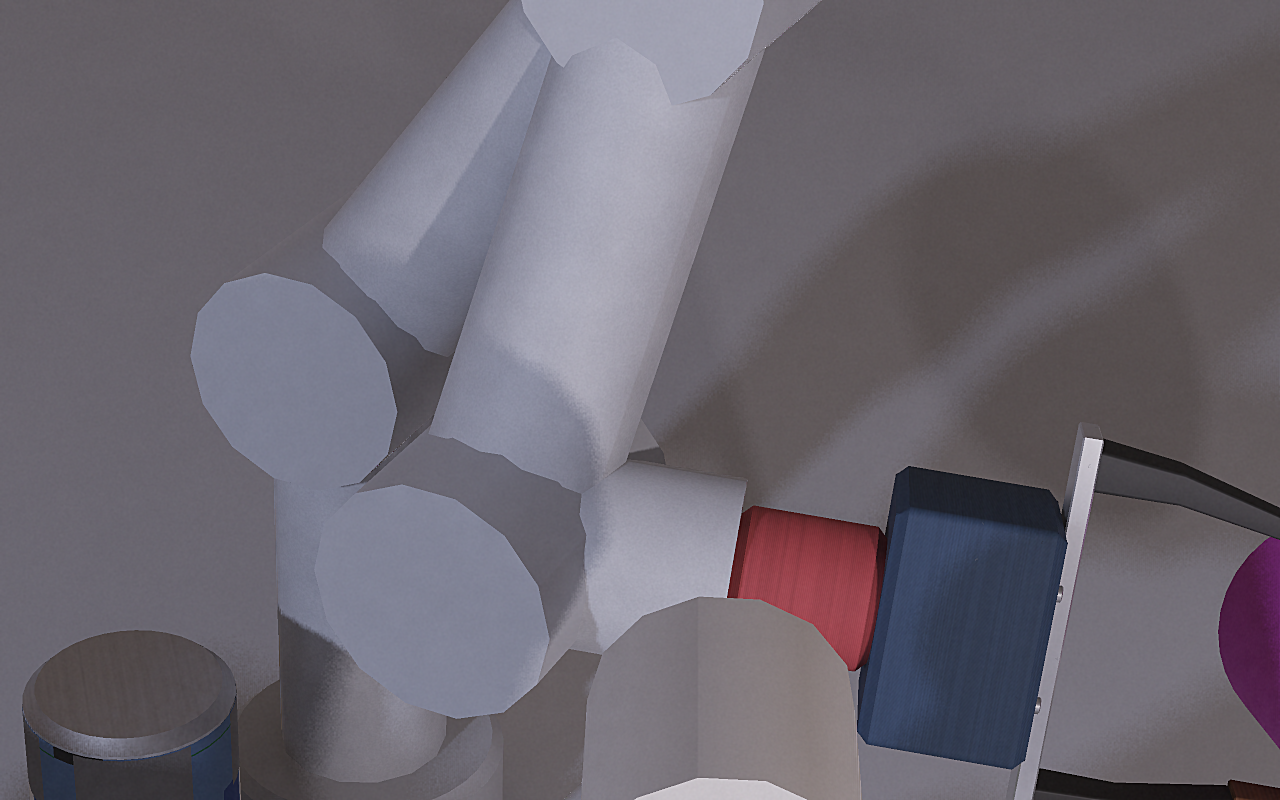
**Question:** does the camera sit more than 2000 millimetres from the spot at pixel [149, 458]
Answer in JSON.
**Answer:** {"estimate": false}

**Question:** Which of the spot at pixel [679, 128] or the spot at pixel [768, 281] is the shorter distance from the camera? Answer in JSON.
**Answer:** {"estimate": "spot at pixel [679, 128]"}

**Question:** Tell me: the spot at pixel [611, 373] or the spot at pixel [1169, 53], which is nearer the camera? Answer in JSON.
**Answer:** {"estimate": "spot at pixel [611, 373]"}

